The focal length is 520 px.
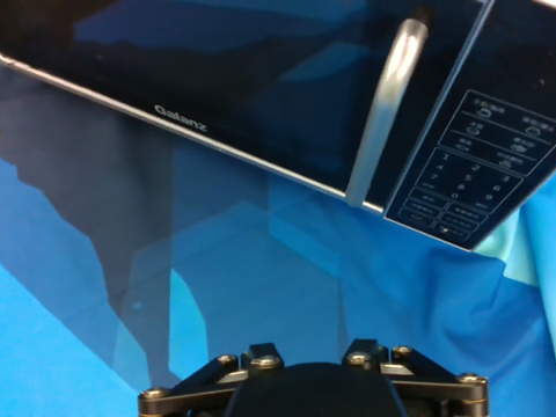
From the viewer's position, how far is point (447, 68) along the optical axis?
0.261m

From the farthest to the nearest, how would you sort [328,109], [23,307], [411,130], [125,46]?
[23,307] > [125,46] > [328,109] > [411,130]

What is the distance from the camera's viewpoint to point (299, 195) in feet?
1.518

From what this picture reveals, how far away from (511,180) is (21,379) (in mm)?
370

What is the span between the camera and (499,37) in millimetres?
230

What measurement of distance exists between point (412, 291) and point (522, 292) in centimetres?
9.3

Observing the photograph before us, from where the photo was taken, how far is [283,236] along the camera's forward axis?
1.466 feet

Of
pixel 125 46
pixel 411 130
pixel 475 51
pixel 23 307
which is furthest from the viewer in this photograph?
pixel 23 307

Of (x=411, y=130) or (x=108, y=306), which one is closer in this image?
(x=411, y=130)

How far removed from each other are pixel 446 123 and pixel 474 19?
0.074 meters

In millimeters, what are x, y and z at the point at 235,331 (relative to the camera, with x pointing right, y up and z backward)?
(-33, -97, -413)

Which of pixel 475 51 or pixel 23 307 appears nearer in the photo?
pixel 475 51

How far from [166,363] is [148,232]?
109mm

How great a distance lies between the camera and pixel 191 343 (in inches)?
16.12

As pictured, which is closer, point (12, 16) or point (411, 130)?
point (411, 130)

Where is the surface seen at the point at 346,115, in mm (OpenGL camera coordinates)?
(45, 61, -339)

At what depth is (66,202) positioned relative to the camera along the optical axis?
0.458 metres

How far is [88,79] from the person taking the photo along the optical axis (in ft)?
1.449

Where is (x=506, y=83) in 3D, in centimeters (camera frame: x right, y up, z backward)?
(11.2, 6.1, -25.0)

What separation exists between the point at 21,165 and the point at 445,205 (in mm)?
357

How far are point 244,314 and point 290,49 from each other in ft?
0.695

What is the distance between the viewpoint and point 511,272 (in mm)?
433

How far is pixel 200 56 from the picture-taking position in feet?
1.160
